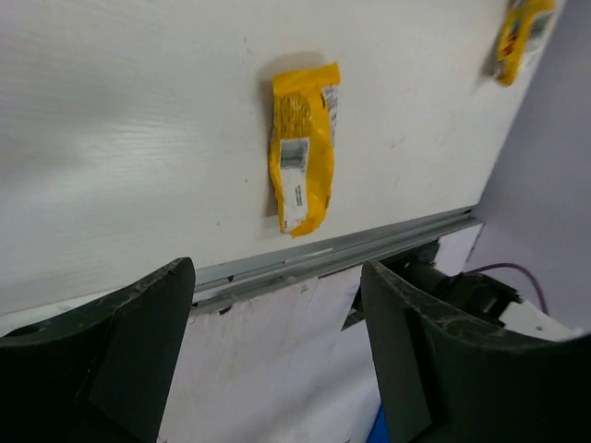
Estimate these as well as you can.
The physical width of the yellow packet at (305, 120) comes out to 2 inches.
